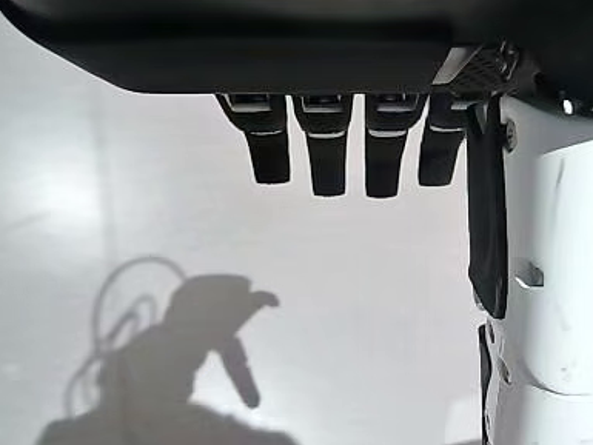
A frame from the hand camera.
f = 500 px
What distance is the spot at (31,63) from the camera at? approximately 61.8 cm
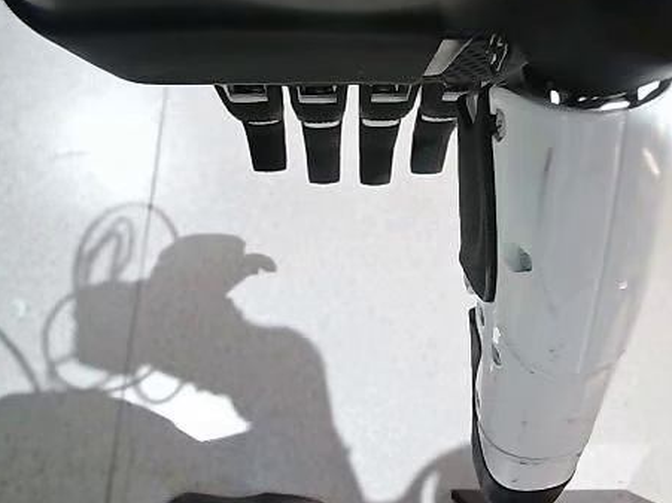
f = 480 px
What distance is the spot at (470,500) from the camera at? approximately 50.7 cm
